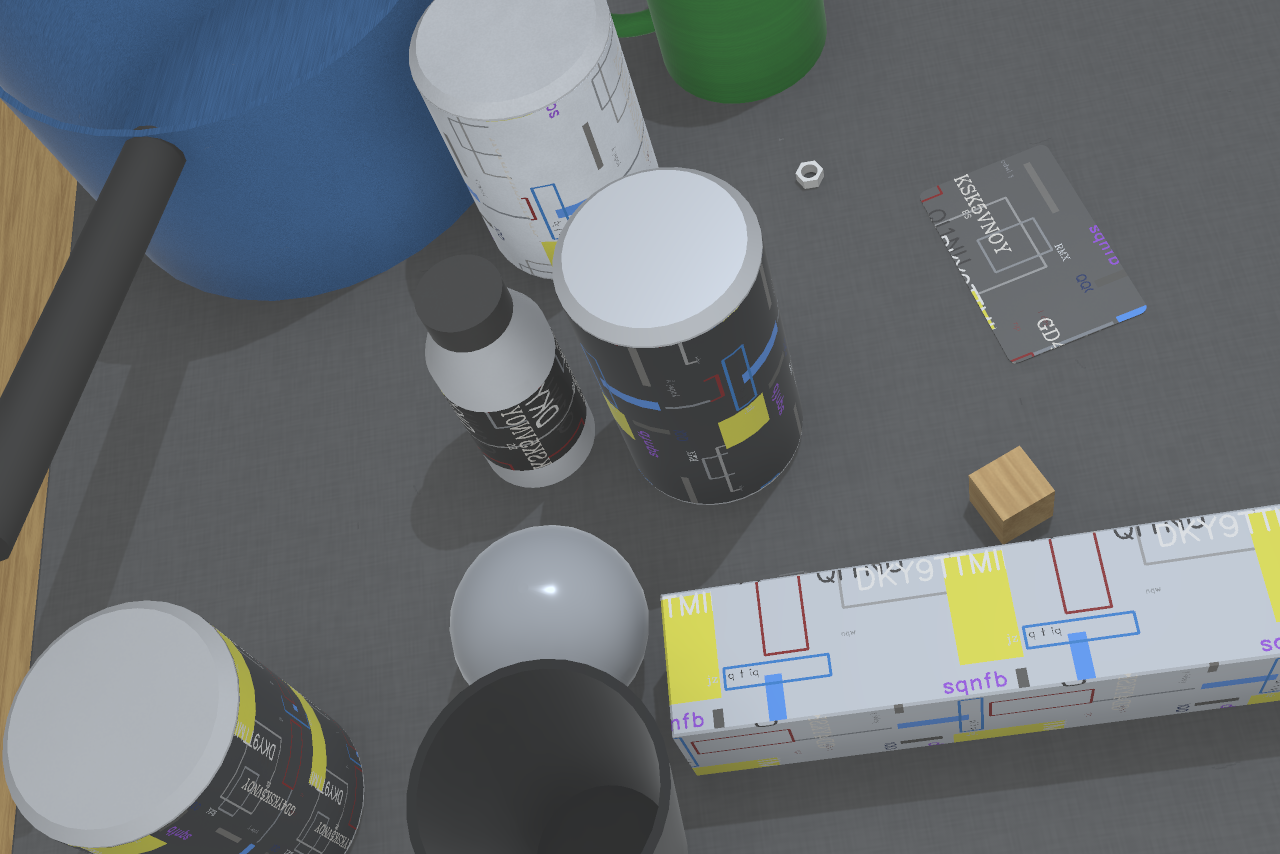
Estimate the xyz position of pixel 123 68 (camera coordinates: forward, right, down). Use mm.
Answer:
(697, -238, -165)

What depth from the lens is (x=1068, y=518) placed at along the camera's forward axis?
524 millimetres

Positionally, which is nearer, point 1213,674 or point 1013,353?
point 1213,674

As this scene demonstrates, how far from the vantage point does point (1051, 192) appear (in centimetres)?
58.6

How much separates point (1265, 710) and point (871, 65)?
0.30m

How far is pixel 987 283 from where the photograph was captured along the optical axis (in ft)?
1.88

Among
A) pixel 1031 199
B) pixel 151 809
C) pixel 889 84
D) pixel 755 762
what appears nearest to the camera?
pixel 151 809

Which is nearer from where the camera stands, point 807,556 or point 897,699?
point 897,699

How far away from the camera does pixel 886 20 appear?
64.3cm

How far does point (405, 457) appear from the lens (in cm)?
59.0

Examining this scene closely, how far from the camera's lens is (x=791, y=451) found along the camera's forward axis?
1.798ft

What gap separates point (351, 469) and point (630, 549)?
12.0 centimetres

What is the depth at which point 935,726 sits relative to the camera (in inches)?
18.84

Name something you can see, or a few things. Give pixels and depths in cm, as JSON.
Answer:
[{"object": "nut", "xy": [809, 168], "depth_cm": 61.2}, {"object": "ball", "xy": [549, 605], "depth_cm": 47.7}]

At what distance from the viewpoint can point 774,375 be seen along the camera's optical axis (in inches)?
19.75

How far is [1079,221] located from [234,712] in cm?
35.6

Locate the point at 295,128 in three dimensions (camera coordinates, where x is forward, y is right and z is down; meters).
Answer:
(0.549, -0.125, -0.108)

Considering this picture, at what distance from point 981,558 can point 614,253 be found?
14.9 cm
